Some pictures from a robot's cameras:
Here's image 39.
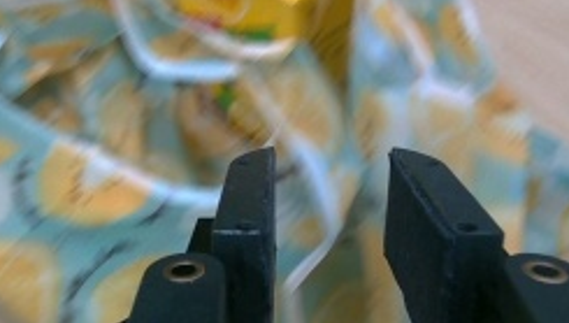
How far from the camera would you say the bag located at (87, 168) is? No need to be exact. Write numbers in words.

Two hundred seven millimetres

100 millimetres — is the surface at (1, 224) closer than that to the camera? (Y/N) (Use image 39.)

N

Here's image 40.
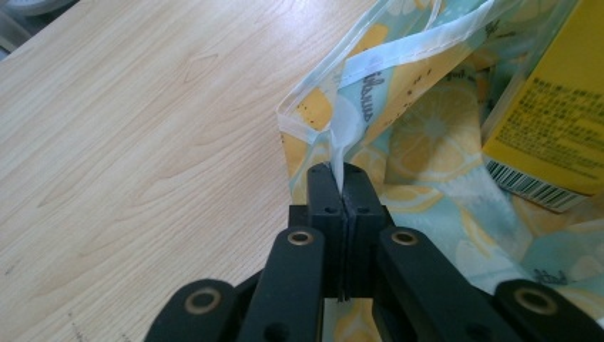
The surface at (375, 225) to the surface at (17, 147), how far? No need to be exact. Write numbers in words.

Two hundred eighty-two millimetres

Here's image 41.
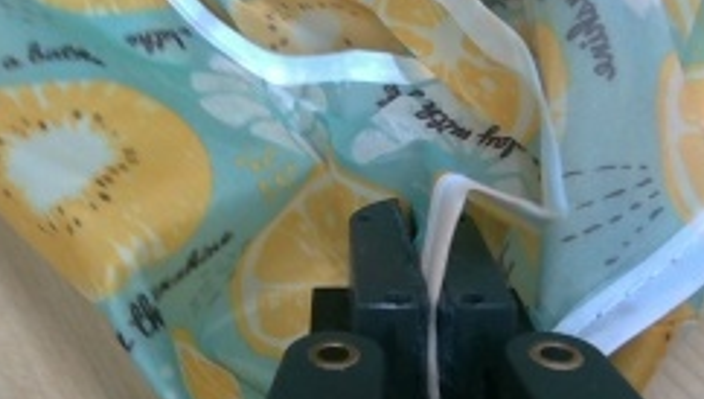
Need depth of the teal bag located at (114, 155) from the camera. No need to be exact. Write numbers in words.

One hundred thirty-six millimetres

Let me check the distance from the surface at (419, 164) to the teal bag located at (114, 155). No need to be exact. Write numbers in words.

Sixty-six millimetres

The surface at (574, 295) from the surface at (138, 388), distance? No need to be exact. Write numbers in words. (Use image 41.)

Ninety-four millimetres

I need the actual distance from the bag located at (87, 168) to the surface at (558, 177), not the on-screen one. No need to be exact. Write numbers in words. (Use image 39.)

Two hundred three millimetres

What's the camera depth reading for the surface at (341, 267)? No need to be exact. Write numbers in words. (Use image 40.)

Eighty-three millimetres

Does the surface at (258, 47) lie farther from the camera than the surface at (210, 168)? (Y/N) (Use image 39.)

N

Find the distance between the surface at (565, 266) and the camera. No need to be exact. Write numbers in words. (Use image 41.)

Ninety-four millimetres

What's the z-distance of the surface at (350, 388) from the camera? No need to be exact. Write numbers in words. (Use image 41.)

Sixty-five millimetres

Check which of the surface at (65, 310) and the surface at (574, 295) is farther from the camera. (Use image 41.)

The surface at (65, 310)

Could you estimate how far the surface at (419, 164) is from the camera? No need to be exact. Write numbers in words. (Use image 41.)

One hundred thirty-six millimetres

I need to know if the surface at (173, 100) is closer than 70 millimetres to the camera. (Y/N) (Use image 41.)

N

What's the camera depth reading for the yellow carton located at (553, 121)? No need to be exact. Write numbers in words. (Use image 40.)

Ninety-five millimetres

